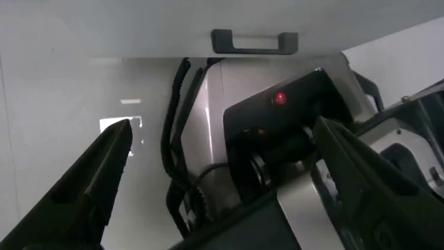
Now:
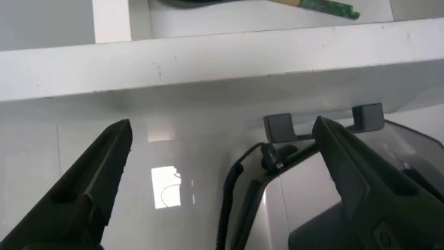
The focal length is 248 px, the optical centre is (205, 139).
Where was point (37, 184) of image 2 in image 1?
out of view
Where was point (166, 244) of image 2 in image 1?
hidden
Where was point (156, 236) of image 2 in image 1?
hidden
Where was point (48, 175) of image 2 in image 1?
out of view
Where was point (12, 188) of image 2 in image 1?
out of view
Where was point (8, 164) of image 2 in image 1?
out of view
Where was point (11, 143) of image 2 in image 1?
out of view
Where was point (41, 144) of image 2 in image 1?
out of view
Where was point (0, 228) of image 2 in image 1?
out of view
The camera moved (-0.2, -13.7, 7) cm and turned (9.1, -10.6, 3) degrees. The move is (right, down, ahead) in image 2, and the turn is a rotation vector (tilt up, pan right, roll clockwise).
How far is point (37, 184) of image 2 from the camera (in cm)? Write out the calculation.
Match in image 1: out of view, so can't triangulate
Depth by eye ≈ 59.9 cm
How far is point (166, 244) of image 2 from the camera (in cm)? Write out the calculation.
Match in image 1: hidden, so can't triangulate
Depth by eye ≈ 60.1 cm
